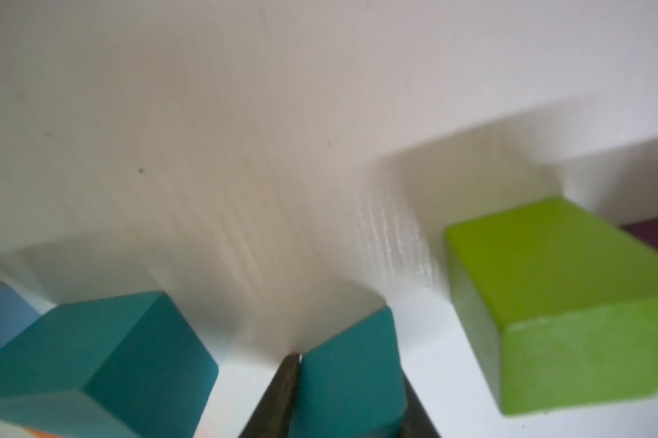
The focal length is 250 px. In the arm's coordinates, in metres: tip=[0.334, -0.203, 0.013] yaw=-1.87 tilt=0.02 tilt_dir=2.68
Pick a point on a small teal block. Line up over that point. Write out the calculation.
Small teal block: pixel (347, 383)
Going straight down, the gripper lands at: (340, 363)
Error right in the picture ≈ 0.003 m
Error up in the picture ≈ 0.019 m (measured parallel to the ground, though from here the point appears below the landing spot)
Picture right, in the arm's axes = (cos(yaw), sin(yaw)) = (cos(-1.87), sin(-1.87)) = (-0.295, -0.956)
Picture up, in the arm's axes = (-sin(yaw), cos(yaw)) = (0.956, -0.295)
Move = error right * picture right + error up * picture up = 0.003 * (-0.295, -0.956) + 0.019 * (0.956, -0.295) = (0.017, -0.008) m
New position = tip + move = (0.334, -0.203) + (0.017, -0.008) = (0.351, -0.211) m
Distance to move = sqrt(0.017^2 + (-0.008)^2) = 0.019 m
Lined up already (within 0.02 m)? 0.019 < 0.02, so yes
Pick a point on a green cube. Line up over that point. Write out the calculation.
Green cube: pixel (566, 296)
Going straight down, the gripper lands at: (340, 363)
Error right in the picture ≈ 0.038 m
Error up in the picture ≈ 0.059 m
Picture right, in the arm's axes = (cos(yaw), sin(yaw)) = (cos(-1.87), sin(-1.87)) = (-0.295, -0.956)
Picture up, in the arm's axes = (-sin(yaw), cos(yaw)) = (0.956, -0.295)
Move = error right * picture right + error up * picture up = 0.038 * (-0.295, -0.956) + 0.059 * (0.956, -0.295) = (0.045, -0.054) m
New position = tip + move = (0.334, -0.203) + (0.045, -0.054) = (0.379, -0.257) m
Distance to move = sqrt(0.045^2 + (-0.054)^2) = 0.070 m
Lined up already (within 0.02 m)? 0.070 >= 0.02, so no
